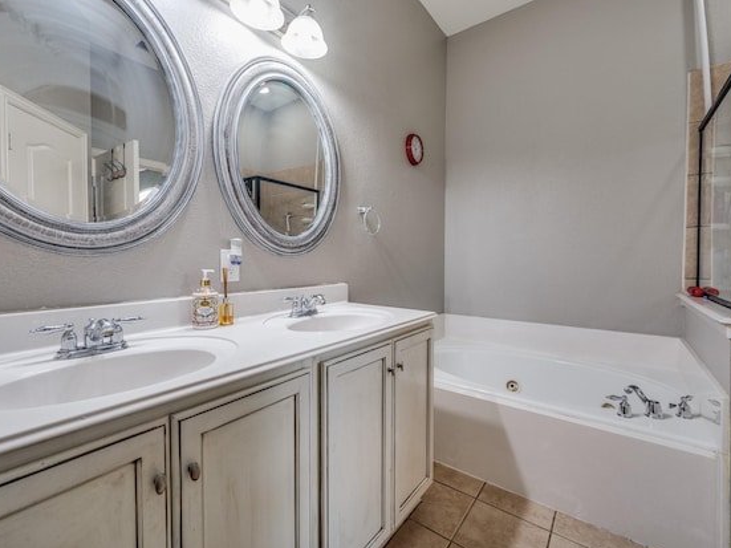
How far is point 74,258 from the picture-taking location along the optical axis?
0.83m

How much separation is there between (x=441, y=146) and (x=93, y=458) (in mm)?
2705

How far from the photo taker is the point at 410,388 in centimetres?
126

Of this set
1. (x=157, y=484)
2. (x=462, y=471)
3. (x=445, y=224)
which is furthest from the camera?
(x=445, y=224)

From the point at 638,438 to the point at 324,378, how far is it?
4.32ft

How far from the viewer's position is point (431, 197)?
253cm

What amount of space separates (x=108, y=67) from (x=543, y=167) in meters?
2.41

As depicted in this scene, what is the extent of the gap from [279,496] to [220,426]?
27 cm

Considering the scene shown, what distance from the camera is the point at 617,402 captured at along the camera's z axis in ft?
6.29

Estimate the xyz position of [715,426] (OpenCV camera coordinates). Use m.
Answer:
(1.34, 0.59, 1.35)

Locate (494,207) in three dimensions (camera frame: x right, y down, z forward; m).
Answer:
(0.95, -0.49, 2.51)

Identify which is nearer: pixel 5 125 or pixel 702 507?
pixel 5 125

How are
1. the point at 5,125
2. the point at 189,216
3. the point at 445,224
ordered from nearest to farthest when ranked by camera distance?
the point at 5,125, the point at 189,216, the point at 445,224

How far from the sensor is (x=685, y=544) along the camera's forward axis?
1.27 m

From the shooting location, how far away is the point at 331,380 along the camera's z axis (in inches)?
36.0

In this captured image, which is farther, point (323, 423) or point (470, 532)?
point (470, 532)

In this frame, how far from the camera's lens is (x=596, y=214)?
7.11ft

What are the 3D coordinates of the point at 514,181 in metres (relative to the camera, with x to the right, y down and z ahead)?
(1.06, -0.67, 2.42)

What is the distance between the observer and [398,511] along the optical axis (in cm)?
123

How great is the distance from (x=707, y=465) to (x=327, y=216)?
173 centimetres

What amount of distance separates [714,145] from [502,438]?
71.9 inches

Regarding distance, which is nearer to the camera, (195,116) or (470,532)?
(195,116)

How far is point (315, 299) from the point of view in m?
1.42
